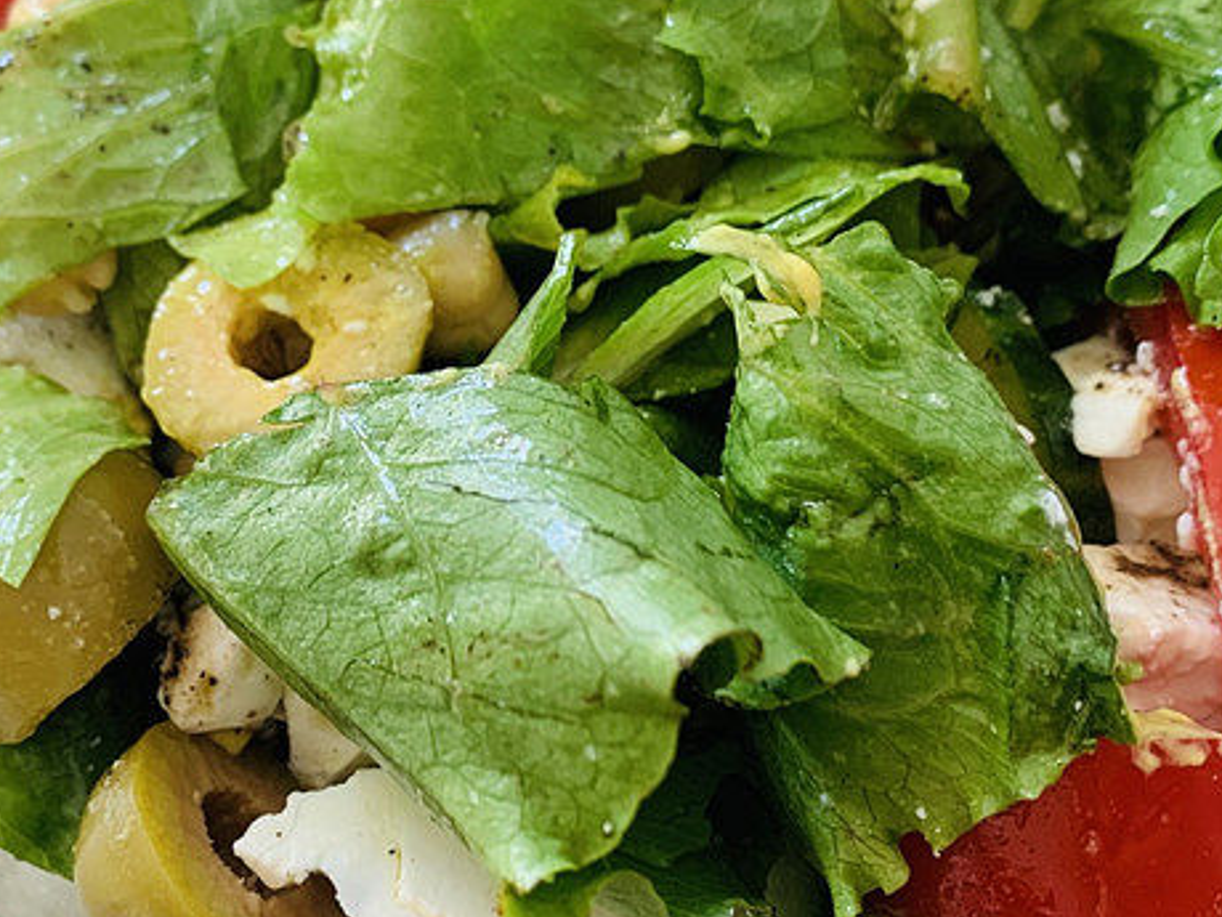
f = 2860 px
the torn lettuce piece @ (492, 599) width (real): 35 mm
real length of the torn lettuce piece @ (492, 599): 53 mm
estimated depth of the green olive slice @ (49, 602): 254 mm
